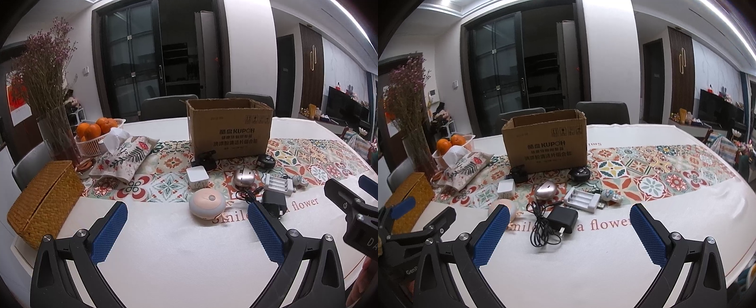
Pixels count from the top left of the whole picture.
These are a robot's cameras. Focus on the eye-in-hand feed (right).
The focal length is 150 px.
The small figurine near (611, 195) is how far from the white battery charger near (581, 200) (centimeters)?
6.5 cm
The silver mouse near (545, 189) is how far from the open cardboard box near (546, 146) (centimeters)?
12.2 cm
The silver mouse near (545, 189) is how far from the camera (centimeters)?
32.3 cm
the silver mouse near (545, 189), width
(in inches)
1.6 in
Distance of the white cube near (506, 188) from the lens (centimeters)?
34.3 cm
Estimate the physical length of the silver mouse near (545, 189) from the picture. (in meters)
0.057 m
